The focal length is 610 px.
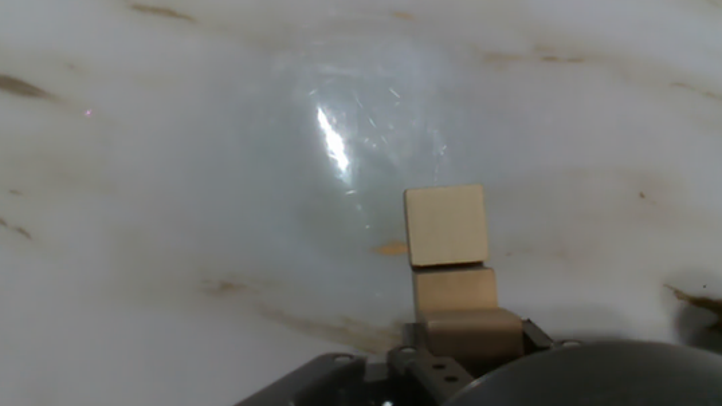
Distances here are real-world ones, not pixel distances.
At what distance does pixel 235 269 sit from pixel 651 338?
17.6 cm

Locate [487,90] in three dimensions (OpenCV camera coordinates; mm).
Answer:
(55, -49, 260)

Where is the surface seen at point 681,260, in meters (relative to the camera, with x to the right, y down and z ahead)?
(0.133, 0.024, 0.253)

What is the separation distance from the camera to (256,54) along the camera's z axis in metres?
0.266

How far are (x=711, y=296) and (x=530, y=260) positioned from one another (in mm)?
75

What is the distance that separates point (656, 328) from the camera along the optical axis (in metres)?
0.252

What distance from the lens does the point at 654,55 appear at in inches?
10.13

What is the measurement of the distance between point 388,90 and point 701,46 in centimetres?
13.4

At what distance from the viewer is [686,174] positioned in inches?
10.01

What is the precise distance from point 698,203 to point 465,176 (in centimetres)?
9.7

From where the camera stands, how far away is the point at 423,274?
230 millimetres

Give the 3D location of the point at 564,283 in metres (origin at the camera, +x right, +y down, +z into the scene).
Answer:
(0.085, 0.034, 0.254)

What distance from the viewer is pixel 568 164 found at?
25.7 cm

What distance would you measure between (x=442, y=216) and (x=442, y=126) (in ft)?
0.160

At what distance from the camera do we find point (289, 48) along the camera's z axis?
0.871 feet

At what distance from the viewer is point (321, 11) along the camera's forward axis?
0.266 metres

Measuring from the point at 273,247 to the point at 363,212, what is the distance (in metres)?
0.041

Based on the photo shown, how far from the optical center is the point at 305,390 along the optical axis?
0.382ft
